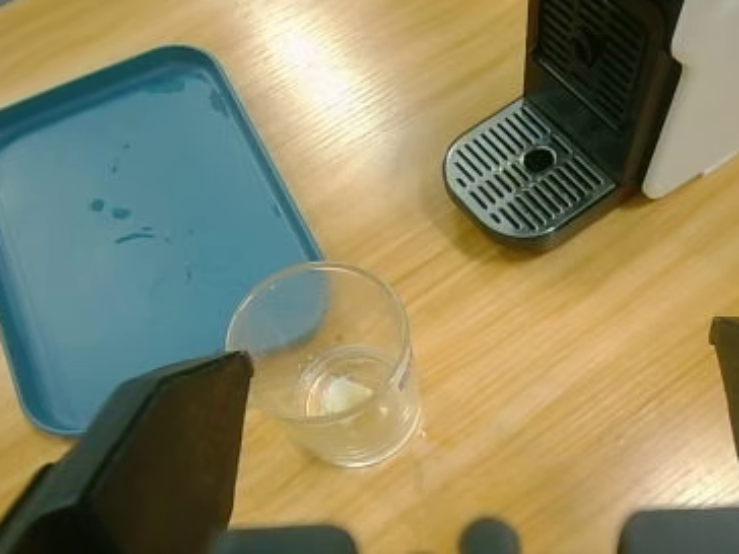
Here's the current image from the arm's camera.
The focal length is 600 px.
Depth-wise, which is further back, the spot at pixel (311,134) or the spot at pixel (654,266)? Use a full sentence.

Between the spot at pixel (311,134) and the spot at pixel (654,266), the greater distance from the camera belongs to the spot at pixel (311,134).

Need the closer of the spot at pixel (266,423) and the teal tray at (118,238) to the camera. Use a full sentence.

Of the spot at pixel (266,423) and the teal tray at (118,238), nearest the camera position is the spot at pixel (266,423).

Could you figure out which of the spot at pixel (646,27) and the spot at pixel (476,130) is farther away? Use a full sentence.

Seen from the camera, of the spot at pixel (646,27) and the spot at pixel (476,130) the further one is the spot at pixel (476,130).

Check whether the distance from the camera to the spot at pixel (90,246) exceeds 0.22m. Answer yes or no.

Yes

How far away does the spot at pixel (169,248) sit from the point where this was shot? Use a full sentence.

The estimated depth of the spot at pixel (169,248) from the camera is 0.385m.

Find the distance between the spot at pixel (646,27) and the teal tray at (118,238). Use a full sentence.

The spot at pixel (646,27) and the teal tray at (118,238) sit about 0.304m from each other.

